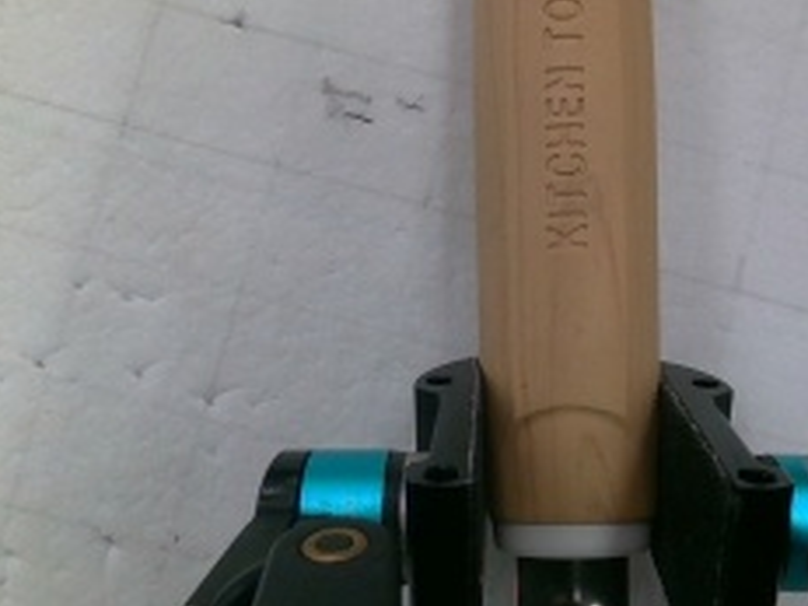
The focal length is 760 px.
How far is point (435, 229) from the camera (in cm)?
11.3
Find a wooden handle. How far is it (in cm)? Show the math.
Location: (568, 148)
Endpoints: (480, 250), (655, 250)
Size in the image = 655 - 480 = 175 px
True size ≈ 2.0 cm
Depth = focal length * true size / size in the image = 760 * 2.0 / 175 = 8.7 cm
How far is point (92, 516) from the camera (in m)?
0.11
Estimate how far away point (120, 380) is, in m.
0.11
